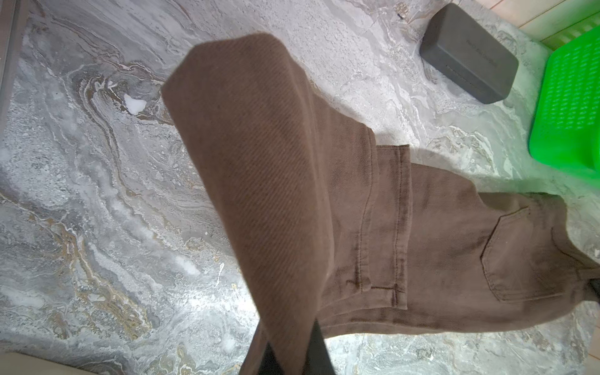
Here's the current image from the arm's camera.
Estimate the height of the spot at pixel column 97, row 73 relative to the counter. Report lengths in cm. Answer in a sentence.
Relative to the counter, the height of the spot at pixel column 97, row 73 is 0.0 cm.
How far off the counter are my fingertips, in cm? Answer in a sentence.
The fingertips are 18.5 cm off the counter.
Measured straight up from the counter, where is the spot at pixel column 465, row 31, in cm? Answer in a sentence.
Relative to the counter, the height of the spot at pixel column 465, row 31 is 3.3 cm.
